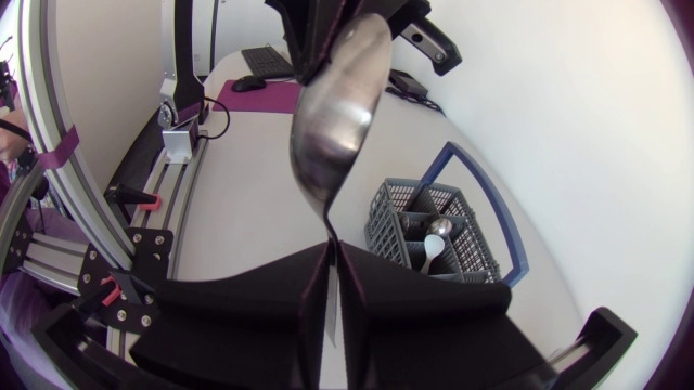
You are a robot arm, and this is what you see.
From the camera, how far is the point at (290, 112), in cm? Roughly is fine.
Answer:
69 cm
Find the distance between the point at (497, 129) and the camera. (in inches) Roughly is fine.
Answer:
29 in
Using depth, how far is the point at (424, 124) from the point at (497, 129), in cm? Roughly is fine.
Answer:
28 cm
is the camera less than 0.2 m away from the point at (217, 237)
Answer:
Nope
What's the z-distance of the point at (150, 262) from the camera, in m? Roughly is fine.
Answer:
0.23 m
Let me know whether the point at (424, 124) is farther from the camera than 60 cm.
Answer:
Yep
